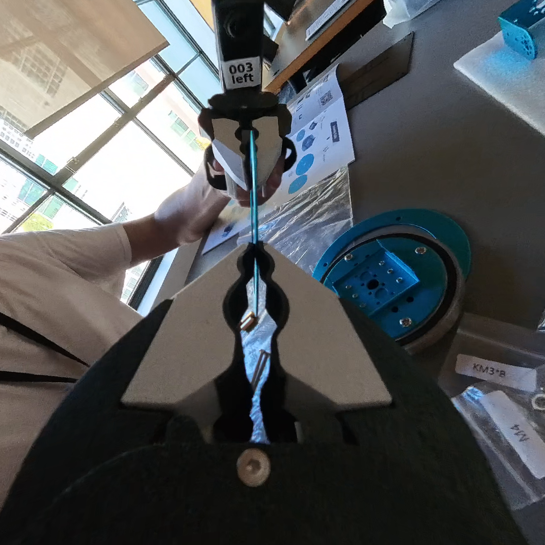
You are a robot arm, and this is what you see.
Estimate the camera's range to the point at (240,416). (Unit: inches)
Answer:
8.5 inches.
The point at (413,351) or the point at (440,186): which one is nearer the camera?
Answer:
The point at (413,351).
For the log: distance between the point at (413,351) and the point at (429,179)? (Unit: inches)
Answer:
6.1 inches.
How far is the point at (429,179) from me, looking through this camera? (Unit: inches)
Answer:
9.5 inches.
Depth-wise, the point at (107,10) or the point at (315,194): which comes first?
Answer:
The point at (315,194).
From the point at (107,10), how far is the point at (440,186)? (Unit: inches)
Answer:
145.1 inches.
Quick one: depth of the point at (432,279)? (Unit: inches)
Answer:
6.5 inches.
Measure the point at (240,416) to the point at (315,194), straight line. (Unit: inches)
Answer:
10.2 inches.
